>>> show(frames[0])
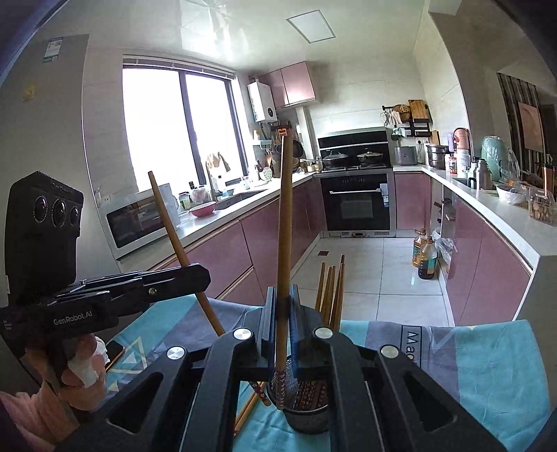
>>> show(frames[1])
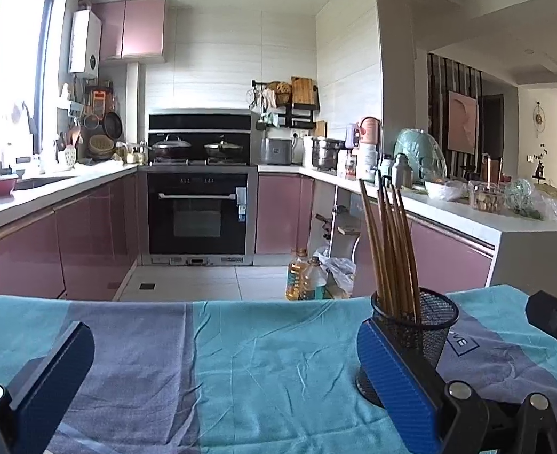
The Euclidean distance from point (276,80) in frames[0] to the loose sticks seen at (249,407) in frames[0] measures 3055 millimeters.
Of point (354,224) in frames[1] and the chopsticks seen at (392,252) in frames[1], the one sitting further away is point (354,224) in frames[1].
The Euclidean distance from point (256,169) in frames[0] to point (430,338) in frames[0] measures 2375 millimeters.
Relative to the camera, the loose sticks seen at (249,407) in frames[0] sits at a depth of 240 millimeters.
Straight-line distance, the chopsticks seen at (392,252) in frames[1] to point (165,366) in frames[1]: 258 millimeters.
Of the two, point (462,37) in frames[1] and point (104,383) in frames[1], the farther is point (462,37) in frames[1].
